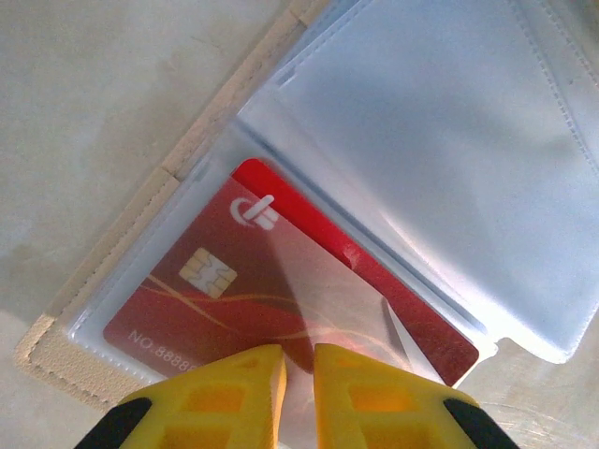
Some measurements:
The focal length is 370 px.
Forward gap along the approach axis between gripper tips and the tan-beige folding card holder at column 150, row 192? Give it in inches. Digits only.
0.4
What's the distance between the gripper's fingertips and the bright red credit card at column 271, row 281? Give it in inches. Digits only.
0.9
Which way is the tan-beige folding card holder at column 150, row 192 from the fingertips, left or right, and how far? Give it in inches.
left 1.3
wrist view, how much up or down to line the jaws with the tan-beige folding card holder at column 150, row 192? Give it in inches.
up 1.6
